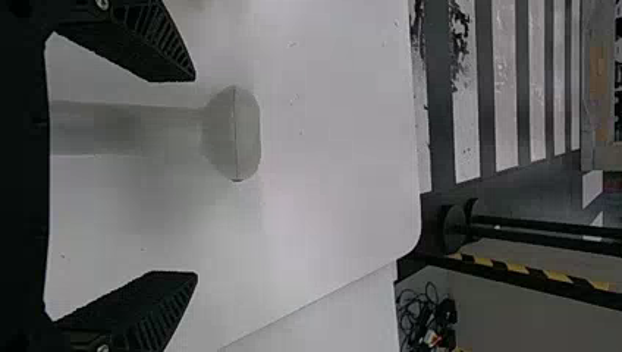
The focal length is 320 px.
How far into the scene is the point at (x=477, y=250), counting from the camera, in meters? Use a full sentence.
From the lens, the point at (x=477, y=250) is about 2.09 m away.

Can you estimate how far the point at (x=555, y=144) is from the point at (x=412, y=173), in meters? Use a full sentence.
The straight-line distance between the point at (x=412, y=173) and the point at (x=555, y=144) is 4.47 m.

nearer the camera? the point at (x=423, y=40) or the point at (x=555, y=144)
Use a full sentence.
Looking at the point at (x=423, y=40) and the point at (x=555, y=144), the camera sits closer to the point at (x=423, y=40).

Check if the point at (x=411, y=222) is closer to camera than the point at (x=471, y=65). Answer yes or no.
yes

depth check: the point at (x=295, y=144) vs the point at (x=412, y=173), which is farther
Use a full sentence.
Comparing the point at (x=295, y=144) with the point at (x=412, y=173), the object at greater depth is the point at (x=412, y=173).

